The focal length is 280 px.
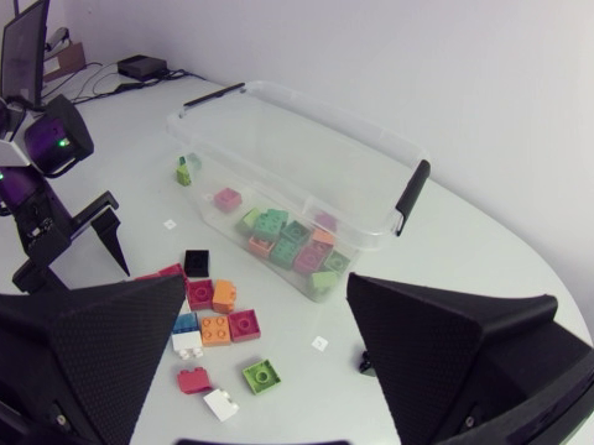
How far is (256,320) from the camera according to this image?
1.005 ft

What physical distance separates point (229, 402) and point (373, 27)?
68.1 centimetres

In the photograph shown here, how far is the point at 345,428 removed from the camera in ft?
0.820

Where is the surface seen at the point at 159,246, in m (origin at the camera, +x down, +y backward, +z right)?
(0.038, -0.378, -0.202)

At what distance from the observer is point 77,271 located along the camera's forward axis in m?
0.319

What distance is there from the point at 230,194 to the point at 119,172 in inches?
12.85

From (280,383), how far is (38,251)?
0.281 meters

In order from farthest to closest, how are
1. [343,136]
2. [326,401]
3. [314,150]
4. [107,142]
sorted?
1. [107,142]
2. [314,150]
3. [343,136]
4. [326,401]

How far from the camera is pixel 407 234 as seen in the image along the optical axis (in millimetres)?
465

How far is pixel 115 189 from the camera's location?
1.448 feet

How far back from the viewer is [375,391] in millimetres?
283

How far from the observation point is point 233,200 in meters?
0.319

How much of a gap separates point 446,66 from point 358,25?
0.682 feet

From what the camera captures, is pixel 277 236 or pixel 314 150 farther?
pixel 314 150

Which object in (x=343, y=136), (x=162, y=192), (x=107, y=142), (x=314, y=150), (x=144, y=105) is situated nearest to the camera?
(x=343, y=136)

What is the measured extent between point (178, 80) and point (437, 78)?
80.9 cm

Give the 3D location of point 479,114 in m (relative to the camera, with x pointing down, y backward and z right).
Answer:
(-0.211, -0.455, 0.379)

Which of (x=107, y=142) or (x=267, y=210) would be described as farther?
(x=107, y=142)

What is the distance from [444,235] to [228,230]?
0.383m

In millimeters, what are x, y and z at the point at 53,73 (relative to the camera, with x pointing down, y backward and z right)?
(-1068, -1234, -1728)

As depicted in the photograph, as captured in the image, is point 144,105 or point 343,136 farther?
point 144,105

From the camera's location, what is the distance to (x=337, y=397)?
276 millimetres

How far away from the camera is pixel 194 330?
28.0cm
